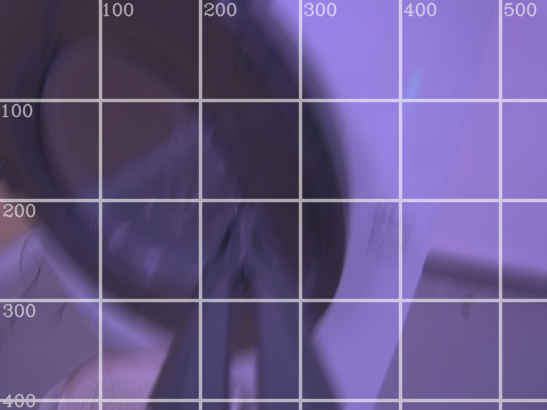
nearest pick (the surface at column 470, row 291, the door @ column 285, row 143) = door @ column 285, row 143
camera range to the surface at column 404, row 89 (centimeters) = 18
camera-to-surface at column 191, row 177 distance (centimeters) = 33
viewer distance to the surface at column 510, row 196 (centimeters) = 69
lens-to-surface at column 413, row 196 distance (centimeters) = 22
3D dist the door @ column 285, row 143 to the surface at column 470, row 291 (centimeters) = 82
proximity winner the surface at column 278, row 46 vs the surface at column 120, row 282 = surface at column 278, row 46
